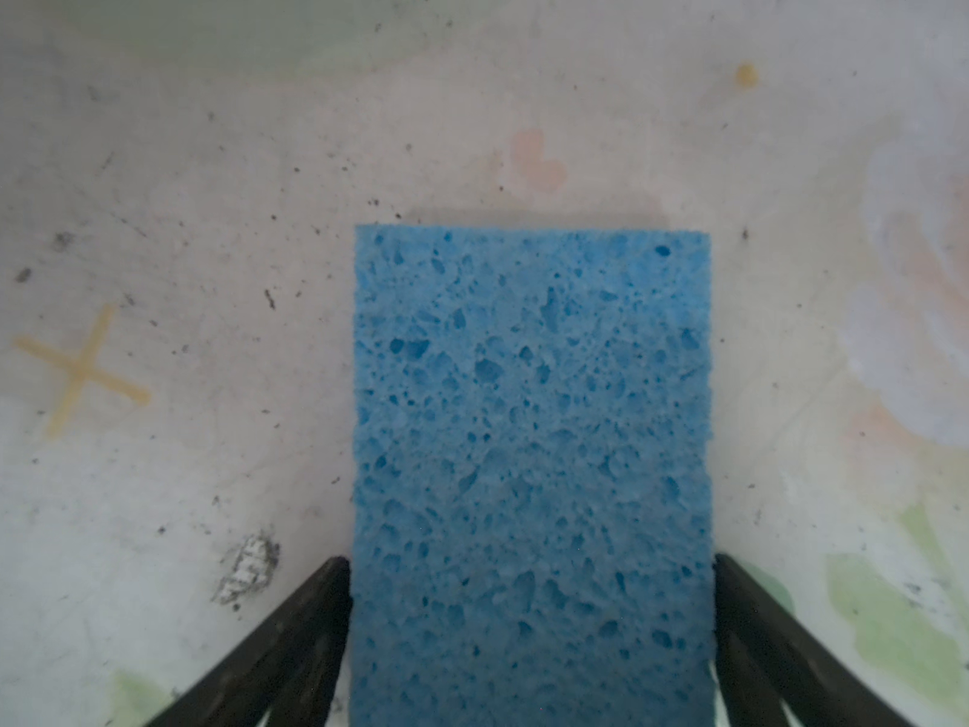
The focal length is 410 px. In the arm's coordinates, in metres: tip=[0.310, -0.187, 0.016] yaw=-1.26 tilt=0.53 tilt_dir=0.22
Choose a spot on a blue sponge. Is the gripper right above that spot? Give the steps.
Blue sponge: pixel (532, 546)
Going straight down, the gripper lands at: (528, 586)
Offset right in the image ≈ 0.001 m
Offset up in the image ≈ 0.012 m
Image right, in the arm's axes = (cos(yaw), sin(yaw)) = (cos(-1.26), sin(-1.26)) = (0.306, -0.952)
Image up, in the arm's axes = (-sin(yaw), cos(yaw)) = (0.952, 0.306)
Move = offset right × image right + offset up × image up = 0.001 × (0.306, -0.952) + 0.012 × (0.952, 0.306) = (0.012, 0.003) m
Target = tip + move = (0.310, -0.187) + (0.012, 0.003) = (0.322, -0.184) m
Length of the move = √(0.012² + 0.003²) = 0.012 m
Lined up (within 0.02 m)? 0.012 < 0.02, so yes
